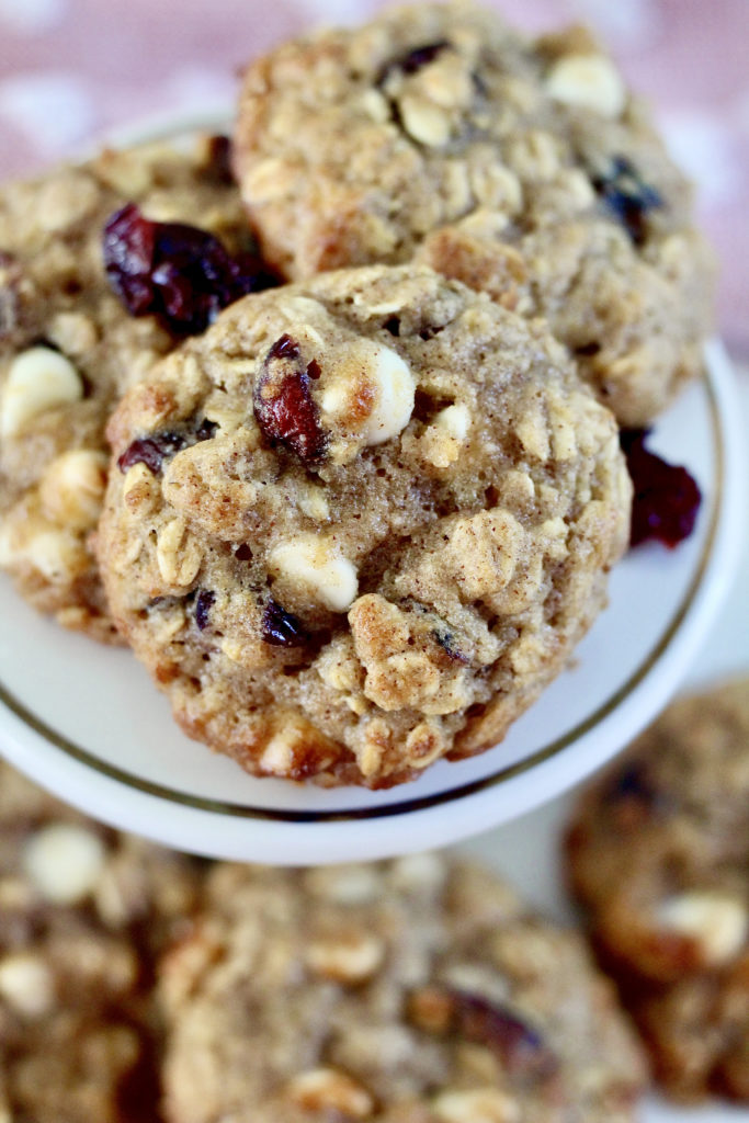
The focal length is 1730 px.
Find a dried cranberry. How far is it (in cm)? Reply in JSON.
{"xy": [176, 271], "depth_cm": 20.4}
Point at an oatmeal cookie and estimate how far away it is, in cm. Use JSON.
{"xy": [360, 522], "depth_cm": 18.7}
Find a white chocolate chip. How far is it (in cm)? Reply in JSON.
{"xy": [371, 392], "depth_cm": 18.2}
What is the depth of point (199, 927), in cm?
25.4
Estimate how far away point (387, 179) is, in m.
0.202
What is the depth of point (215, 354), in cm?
19.1
